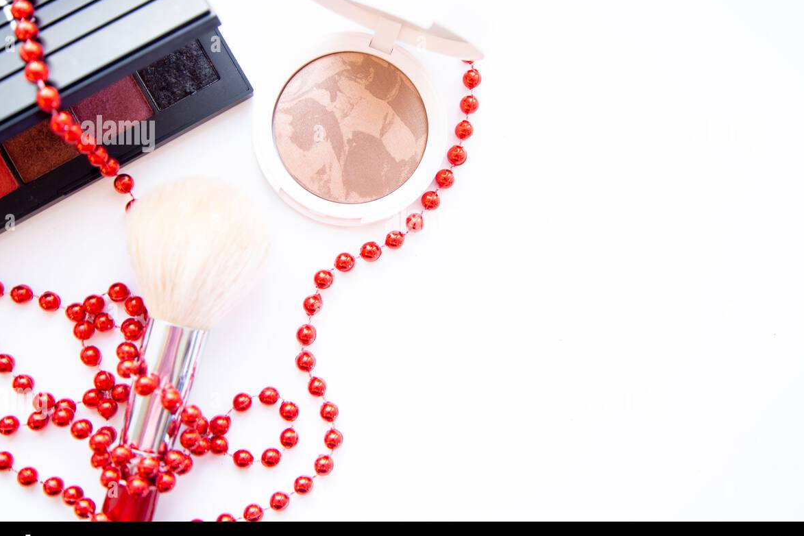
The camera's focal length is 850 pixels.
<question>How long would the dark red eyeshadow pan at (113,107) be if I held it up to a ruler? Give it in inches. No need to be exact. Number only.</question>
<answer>1</answer>
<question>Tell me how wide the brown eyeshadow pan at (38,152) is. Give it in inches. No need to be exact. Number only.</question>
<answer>1</answer>
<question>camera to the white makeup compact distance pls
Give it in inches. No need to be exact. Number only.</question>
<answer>15</answer>
